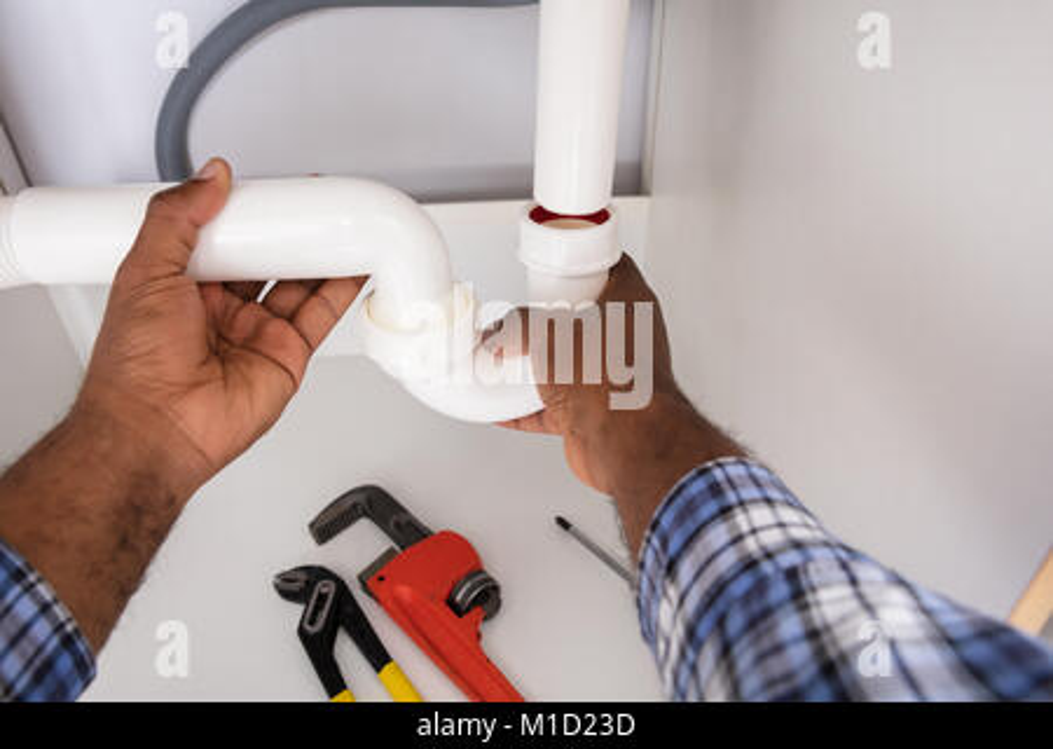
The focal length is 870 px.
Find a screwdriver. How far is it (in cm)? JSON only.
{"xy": [595, 548], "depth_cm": 47.4}
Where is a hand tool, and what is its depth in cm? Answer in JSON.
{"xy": [427, 588], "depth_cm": 43.7}
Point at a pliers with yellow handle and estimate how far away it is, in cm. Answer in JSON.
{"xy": [326, 628], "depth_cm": 42.6}
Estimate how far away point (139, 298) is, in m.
0.345
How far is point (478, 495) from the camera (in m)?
0.509
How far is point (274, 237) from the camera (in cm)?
37.1
